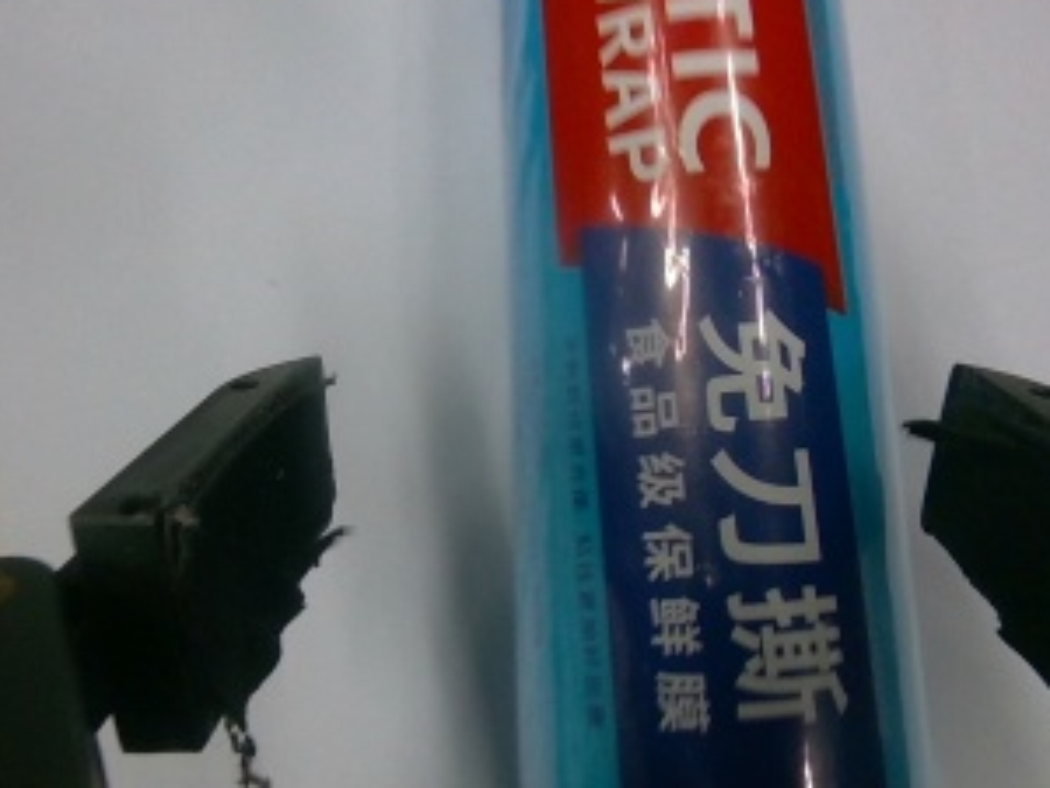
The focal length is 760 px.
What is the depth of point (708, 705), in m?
0.09
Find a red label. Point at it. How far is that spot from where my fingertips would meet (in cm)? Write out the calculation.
Where the fingertips would meet: at (611, 411), depth ≈ 11.2 cm
Red label: at (691, 148), depth ≈ 10.6 cm
Forward = object depth − fingertip depth = 10.6 − 11.2 = -0.6 cm
Right of the fingertips ≈ 1.1 cm
Down from the fingertips ≈ -3.7 cm
Distance = √(forward² + right² + down²) = √((-0.6)² + 1.1² + (-3.7)²) = 3.9 cm
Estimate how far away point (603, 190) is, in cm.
10.8
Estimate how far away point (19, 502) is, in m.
0.14
